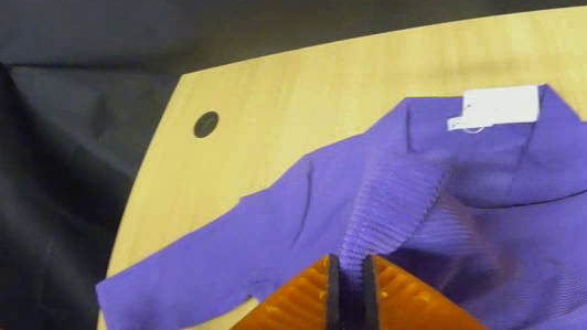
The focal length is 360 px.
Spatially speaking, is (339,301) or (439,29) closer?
(339,301)

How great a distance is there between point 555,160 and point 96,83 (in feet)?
2.62

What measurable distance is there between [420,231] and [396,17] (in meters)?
0.40

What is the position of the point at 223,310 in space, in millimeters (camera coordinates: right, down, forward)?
(-88, 201, 392)

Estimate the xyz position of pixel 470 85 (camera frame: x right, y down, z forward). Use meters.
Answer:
(0.215, -0.105, 0.383)

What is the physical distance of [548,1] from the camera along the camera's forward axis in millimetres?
327

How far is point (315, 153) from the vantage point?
17.03 inches

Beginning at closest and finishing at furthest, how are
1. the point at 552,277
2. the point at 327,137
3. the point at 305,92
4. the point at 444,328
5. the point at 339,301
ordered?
the point at 444,328 → the point at 339,301 → the point at 552,277 → the point at 327,137 → the point at 305,92

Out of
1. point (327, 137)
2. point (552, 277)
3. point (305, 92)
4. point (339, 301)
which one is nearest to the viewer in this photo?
point (339, 301)

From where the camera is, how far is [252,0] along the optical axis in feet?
1.36

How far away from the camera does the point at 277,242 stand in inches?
15.83

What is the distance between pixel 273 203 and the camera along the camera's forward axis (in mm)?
430

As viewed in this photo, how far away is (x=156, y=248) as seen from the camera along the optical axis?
0.50 meters

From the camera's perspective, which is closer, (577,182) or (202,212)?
(577,182)

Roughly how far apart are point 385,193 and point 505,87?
0.959 ft

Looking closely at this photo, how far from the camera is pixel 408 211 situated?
0.16 metres

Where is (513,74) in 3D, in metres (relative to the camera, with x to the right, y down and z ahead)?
(0.267, -0.117, 0.358)

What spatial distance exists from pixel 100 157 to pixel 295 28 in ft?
2.25

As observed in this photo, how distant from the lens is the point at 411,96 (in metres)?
0.40

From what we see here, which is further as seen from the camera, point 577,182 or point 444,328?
point 577,182

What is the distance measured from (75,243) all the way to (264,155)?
0.74 meters

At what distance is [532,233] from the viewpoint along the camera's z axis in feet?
0.87

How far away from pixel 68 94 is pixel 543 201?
2.867ft
